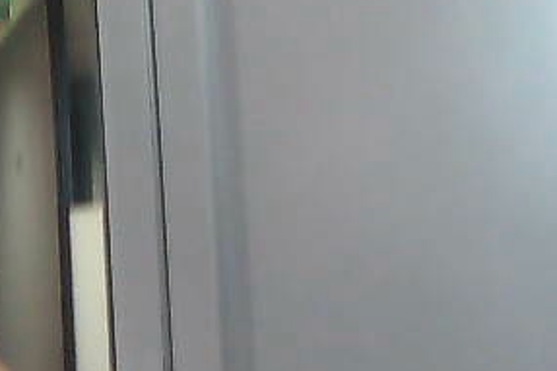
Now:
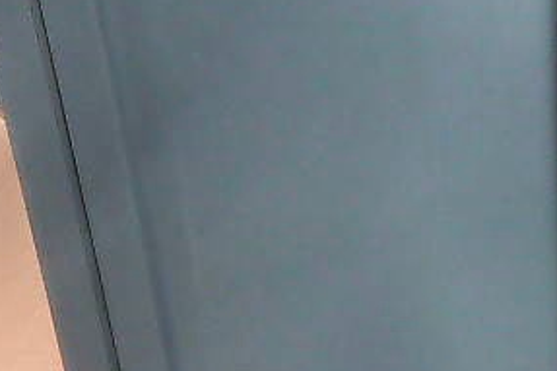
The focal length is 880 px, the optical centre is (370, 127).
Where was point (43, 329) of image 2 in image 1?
out of view
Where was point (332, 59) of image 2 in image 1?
out of view
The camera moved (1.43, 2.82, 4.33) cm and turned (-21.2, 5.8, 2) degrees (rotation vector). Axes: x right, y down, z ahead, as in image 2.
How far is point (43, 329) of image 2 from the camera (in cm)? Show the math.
In image 1: out of view, so can't triangulate
Depth by eye ≈ 240.3 cm
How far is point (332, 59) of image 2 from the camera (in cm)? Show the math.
In image 1: out of view, so can't triangulate
Depth by eye ≈ 39.8 cm
